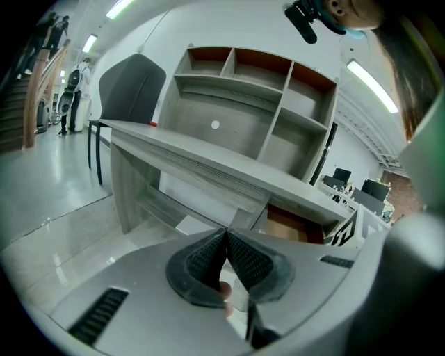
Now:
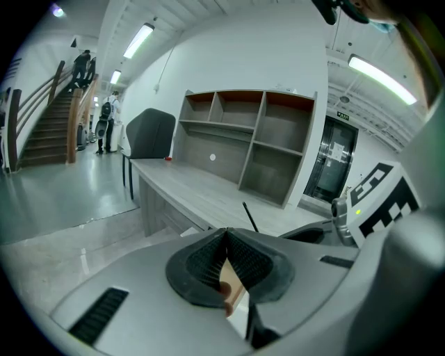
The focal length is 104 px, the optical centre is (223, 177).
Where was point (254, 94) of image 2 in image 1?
[280, 62]
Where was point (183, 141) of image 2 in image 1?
[174, 103]
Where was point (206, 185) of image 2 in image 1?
[225, 153]
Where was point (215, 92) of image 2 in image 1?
[232, 48]
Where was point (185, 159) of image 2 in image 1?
[173, 126]
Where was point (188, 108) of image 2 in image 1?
[187, 65]
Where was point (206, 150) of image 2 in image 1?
[207, 116]
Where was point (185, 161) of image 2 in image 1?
[174, 129]
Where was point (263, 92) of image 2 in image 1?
[292, 61]
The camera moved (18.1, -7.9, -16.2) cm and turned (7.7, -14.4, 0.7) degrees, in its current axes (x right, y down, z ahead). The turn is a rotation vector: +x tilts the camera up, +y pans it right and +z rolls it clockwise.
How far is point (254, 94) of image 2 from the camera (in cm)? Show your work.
In image 1: (280, 62)
Lens distortion: too large to triangulate
Estimated depth ≈ 47.9 cm
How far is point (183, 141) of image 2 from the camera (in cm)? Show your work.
In image 1: (174, 103)
Lens distortion: too large to triangulate
Estimated depth ≈ 83.4 cm
